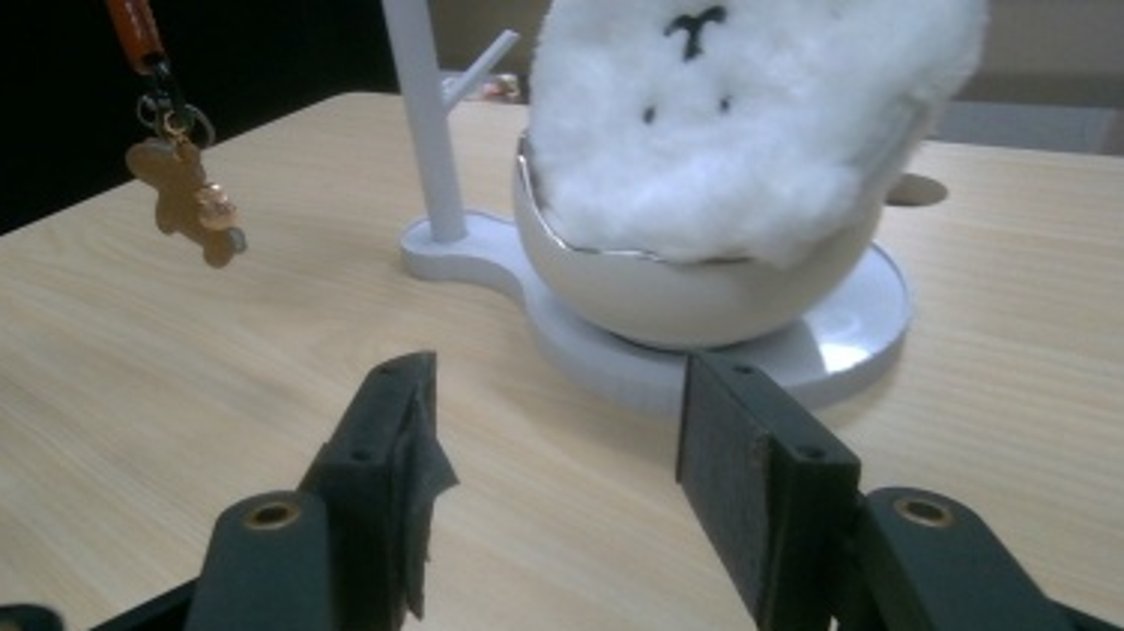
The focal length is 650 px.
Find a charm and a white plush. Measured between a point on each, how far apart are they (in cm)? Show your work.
Charm: at (195, 213), depth ≈ 26.4 cm
White plush: at (715, 151), depth ≈ 20.0 cm
Offset across the image ≈ 19.1 cm
Depth offset = 26.4 - 20.0 = 6.4 cm
Distance = √(offset across the image² + depth offset²) = √(19.1² + 6.4²) = 20.1 cm
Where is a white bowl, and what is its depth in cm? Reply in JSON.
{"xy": [671, 306], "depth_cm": 21.7}
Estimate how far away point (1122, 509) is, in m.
0.196
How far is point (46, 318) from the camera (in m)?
0.373
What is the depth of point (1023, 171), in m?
0.377
